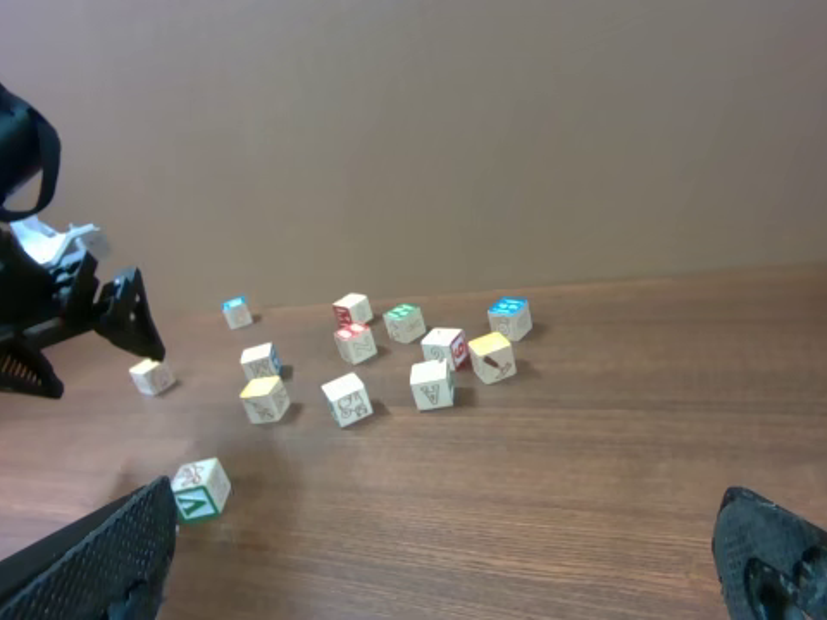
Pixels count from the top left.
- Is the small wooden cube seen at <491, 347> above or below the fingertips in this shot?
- Above
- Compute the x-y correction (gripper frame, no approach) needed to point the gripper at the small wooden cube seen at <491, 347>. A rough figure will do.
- Right 4 cm, down 15 cm
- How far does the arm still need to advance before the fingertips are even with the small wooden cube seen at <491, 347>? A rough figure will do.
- Roughly 34 cm
